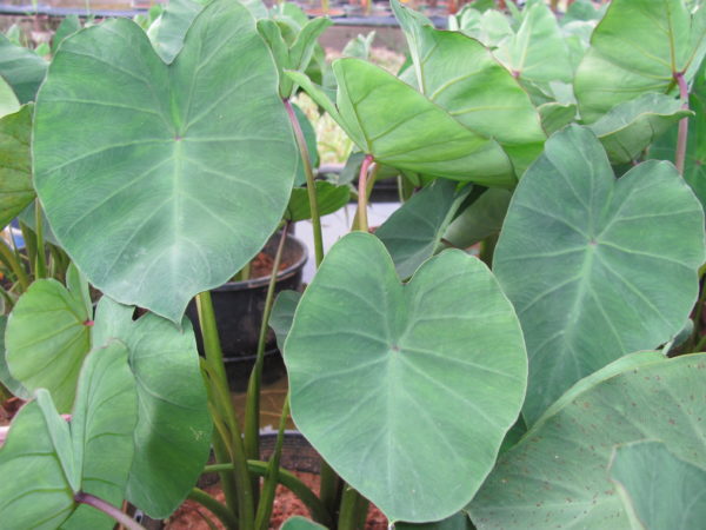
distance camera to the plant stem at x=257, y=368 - 100.5 centimetres
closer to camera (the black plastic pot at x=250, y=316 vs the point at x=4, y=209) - the point at x=4, y=209
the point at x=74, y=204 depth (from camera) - 80.4 centimetres
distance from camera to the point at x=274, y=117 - 82.7 centimetres
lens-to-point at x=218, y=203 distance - 82.2 centimetres
